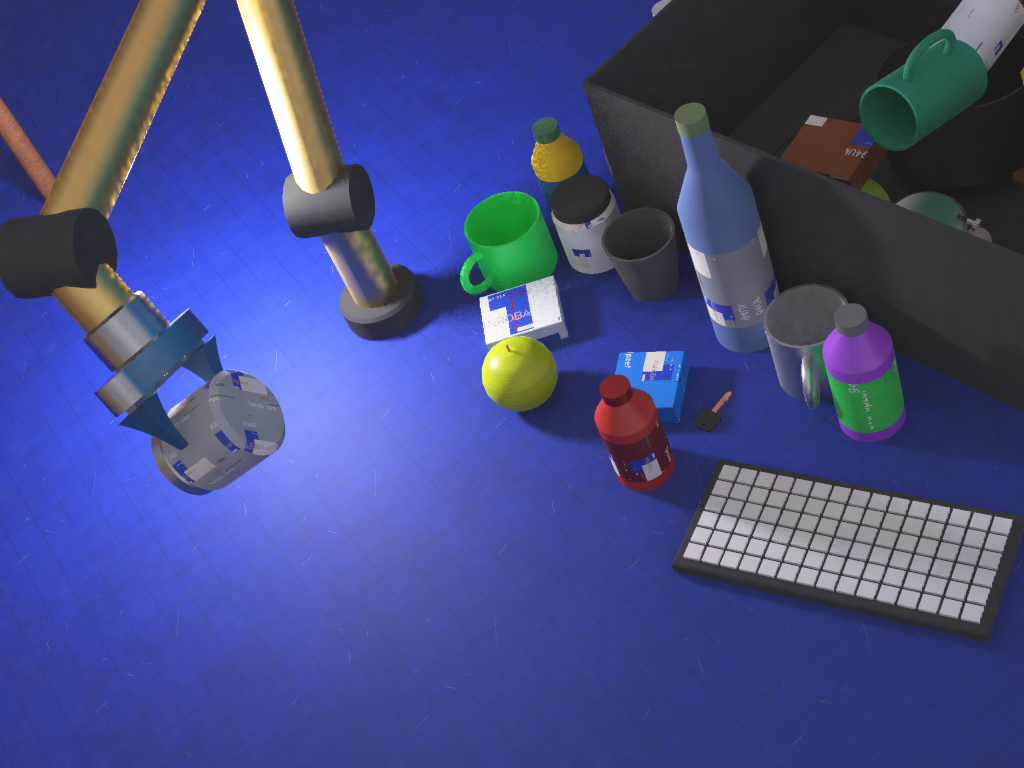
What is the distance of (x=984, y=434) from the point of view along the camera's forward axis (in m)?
1.58

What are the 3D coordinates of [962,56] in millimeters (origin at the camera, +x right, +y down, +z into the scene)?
(446, -324, 1637)

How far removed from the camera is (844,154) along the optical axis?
171.5 centimetres

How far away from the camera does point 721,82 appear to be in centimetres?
190.8

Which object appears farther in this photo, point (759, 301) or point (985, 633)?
point (759, 301)

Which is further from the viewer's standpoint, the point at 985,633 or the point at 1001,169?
the point at 1001,169

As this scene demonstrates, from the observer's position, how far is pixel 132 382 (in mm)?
1424

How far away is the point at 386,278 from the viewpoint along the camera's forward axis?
6.184 ft

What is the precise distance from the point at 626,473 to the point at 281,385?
1.559 feet

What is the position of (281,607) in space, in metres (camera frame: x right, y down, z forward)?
(-0.237, 0.230, 1.701)

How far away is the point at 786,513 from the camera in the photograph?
61.79 inches

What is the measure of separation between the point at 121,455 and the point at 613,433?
639mm

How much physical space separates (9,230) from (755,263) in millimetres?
712

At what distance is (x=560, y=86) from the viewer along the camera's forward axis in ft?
6.95

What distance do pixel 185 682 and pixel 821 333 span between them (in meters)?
0.74

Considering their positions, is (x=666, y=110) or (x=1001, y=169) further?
(x=666, y=110)

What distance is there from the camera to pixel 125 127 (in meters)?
1.50
